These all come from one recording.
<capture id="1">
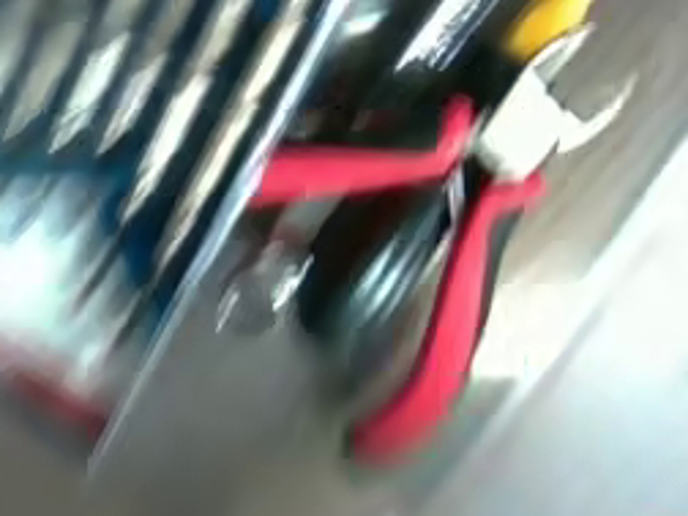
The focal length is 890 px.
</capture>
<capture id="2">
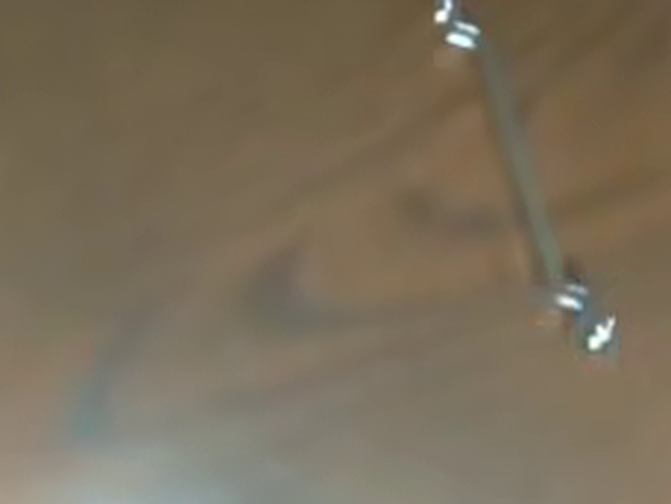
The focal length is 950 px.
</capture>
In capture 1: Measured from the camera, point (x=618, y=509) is 0.253 m away.
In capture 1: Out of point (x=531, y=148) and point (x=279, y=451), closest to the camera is point (x=531, y=148).
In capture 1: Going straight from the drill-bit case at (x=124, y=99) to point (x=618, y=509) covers 0.169 m.
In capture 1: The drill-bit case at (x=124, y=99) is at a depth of 0.195 m.
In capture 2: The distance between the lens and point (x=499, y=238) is 0.409 m.
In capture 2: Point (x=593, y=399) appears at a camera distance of 0.411 m.
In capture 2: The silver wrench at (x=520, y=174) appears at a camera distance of 0.411 m.
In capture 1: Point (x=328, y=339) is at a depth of 0.217 m.
